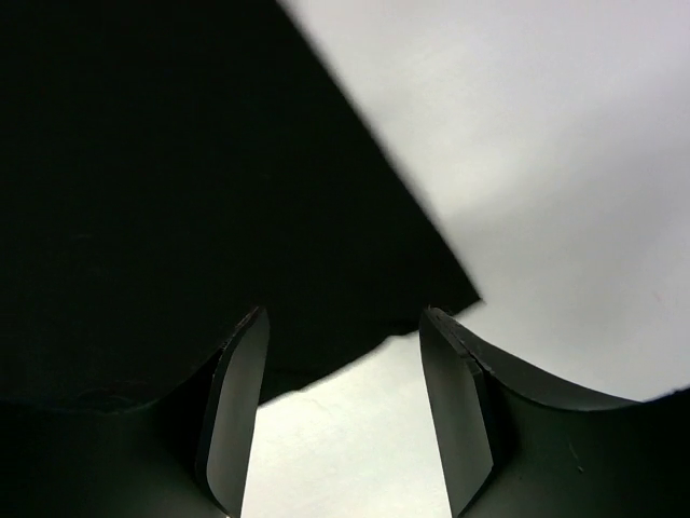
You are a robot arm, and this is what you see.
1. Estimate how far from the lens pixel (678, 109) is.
7.8 in
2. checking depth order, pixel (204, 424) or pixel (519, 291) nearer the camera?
pixel (204, 424)
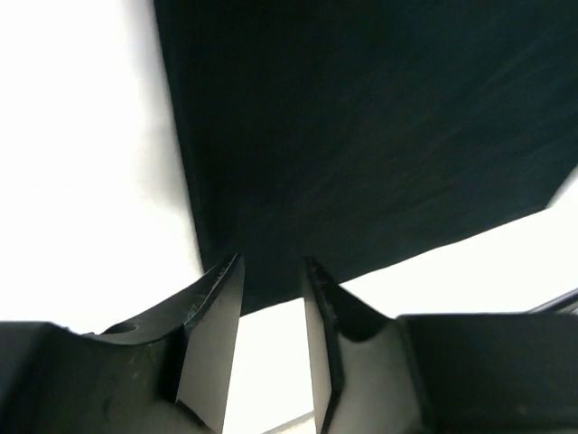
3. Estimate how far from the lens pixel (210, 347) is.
3.8 in
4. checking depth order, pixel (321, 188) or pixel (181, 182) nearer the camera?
pixel (181, 182)
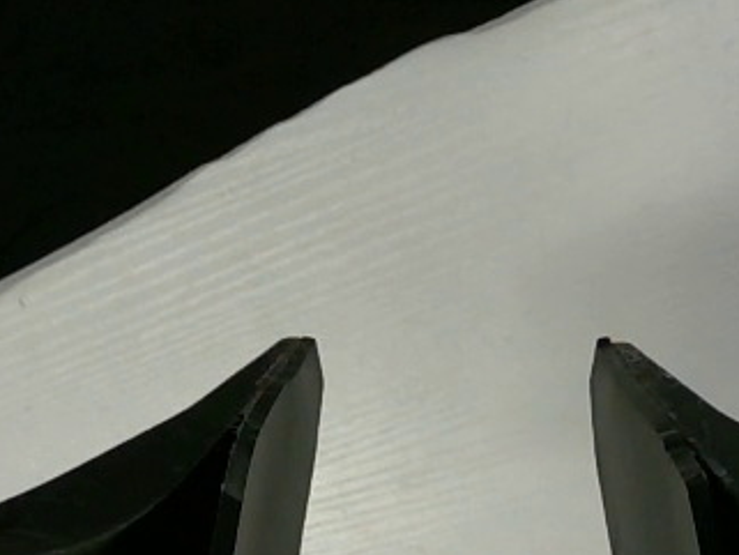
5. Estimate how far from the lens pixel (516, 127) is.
9.9 in
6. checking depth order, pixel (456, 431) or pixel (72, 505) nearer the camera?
pixel (72, 505)
